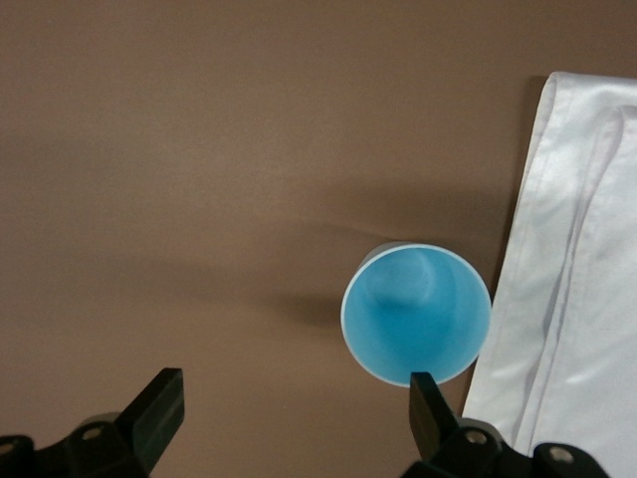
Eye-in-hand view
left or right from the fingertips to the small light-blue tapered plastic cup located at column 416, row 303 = Right.
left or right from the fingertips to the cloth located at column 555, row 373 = Right.
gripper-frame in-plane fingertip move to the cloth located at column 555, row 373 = 18.0 centimetres to the right, 4.2 centimetres down.
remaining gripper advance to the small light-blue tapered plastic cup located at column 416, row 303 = 11.7 centimetres.
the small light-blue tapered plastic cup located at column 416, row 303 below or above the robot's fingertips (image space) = Above.
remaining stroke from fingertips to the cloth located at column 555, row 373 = 11.0 centimetres.
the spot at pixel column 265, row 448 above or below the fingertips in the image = Below.
